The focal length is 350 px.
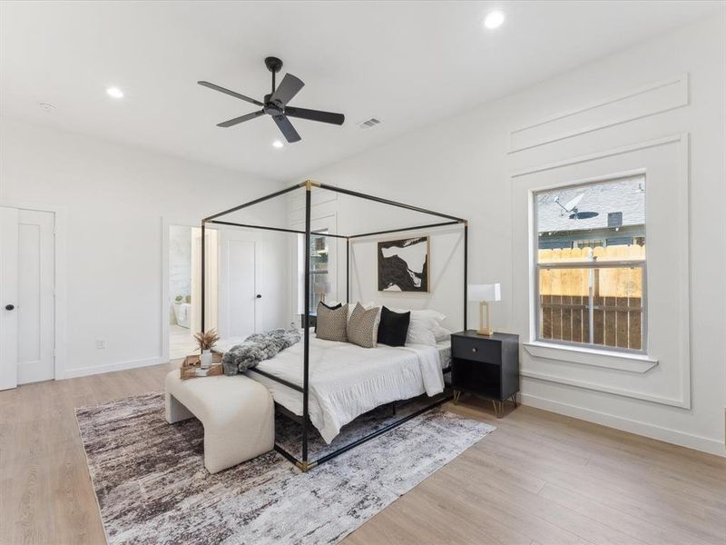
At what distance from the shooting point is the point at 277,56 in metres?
2.89

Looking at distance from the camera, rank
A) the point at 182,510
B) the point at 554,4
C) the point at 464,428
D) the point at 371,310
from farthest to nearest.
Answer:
the point at 371,310 > the point at 464,428 > the point at 554,4 > the point at 182,510

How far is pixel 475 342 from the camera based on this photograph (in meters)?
3.25

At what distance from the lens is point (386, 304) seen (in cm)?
470

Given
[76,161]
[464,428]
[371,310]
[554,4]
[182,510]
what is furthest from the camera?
[76,161]

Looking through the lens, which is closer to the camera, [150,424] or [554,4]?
[554,4]

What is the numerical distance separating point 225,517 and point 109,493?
0.79 metres

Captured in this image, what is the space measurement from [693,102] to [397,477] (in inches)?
133

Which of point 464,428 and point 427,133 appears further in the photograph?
point 427,133

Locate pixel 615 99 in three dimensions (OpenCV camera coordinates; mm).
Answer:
(2090, -1430, 2869)

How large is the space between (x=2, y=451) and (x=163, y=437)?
107 centimetres

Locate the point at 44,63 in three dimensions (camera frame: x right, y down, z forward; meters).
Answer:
(-2.71, -1.78, 2.96)

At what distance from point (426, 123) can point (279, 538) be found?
4.18 metres

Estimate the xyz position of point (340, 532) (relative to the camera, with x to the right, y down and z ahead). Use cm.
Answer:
(-11, 129, 173)

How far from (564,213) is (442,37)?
188 cm

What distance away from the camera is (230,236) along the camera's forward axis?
595cm

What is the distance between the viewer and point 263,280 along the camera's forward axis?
6375mm

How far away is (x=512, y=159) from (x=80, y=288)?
5.44 metres

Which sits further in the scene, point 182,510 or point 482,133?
point 482,133

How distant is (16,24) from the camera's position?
8.29 feet

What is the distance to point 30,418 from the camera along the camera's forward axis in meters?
3.14

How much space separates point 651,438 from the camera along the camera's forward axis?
269 centimetres

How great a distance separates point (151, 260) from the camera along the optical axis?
5035 mm
